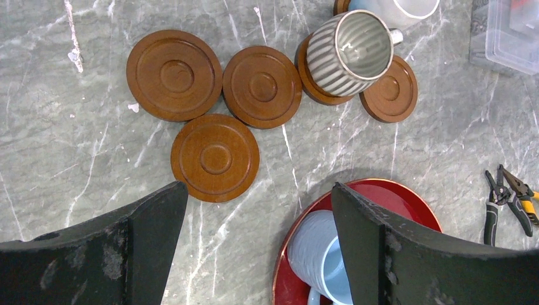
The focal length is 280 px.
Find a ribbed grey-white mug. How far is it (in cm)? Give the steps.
Position in the image: (353, 41)
Edges: (316, 31), (383, 74)
Span in the image = √((383 - 316)² + (74 - 31)²) = 80 px
Actual span ≈ 9.8 cm
Distance from the camera = focal length · actual span / span in the image = 280 · 9.8 / 80 = 34.3 cm
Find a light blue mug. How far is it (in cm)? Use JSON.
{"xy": [315, 257], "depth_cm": 30.7}
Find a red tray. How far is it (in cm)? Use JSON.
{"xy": [388, 193], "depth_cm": 42.4}
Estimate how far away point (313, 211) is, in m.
0.380
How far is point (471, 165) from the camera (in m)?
0.498
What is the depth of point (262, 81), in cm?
36.5
